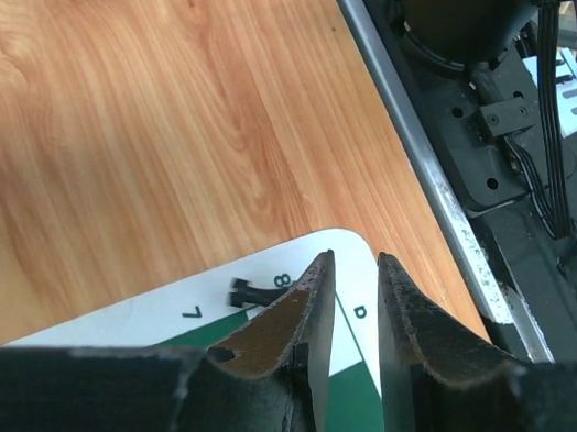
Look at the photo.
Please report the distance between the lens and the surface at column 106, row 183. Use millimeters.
The surface at column 106, row 183 sits about 203 mm away.
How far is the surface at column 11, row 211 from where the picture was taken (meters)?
Roughly 0.196 m from the viewpoint.
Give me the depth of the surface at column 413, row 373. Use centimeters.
Looks like 6.1 cm.
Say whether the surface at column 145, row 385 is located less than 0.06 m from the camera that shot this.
Yes.
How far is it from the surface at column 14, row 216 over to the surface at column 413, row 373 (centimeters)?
18.0 cm or so.
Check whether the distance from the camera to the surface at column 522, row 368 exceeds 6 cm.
No.
